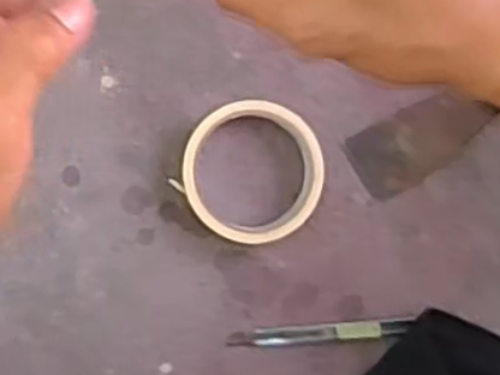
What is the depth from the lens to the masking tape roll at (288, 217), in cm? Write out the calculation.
Edges: (169, 178), (325, 178)
Actual size across the view ≈ 10.7 cm
Size in pixels = 325 - 169 = 156 px
Focal length ≈ 850 px
Distance = focal length · actual size / size in pixels = 850 · 10.7 / 156 = 58.3 cm
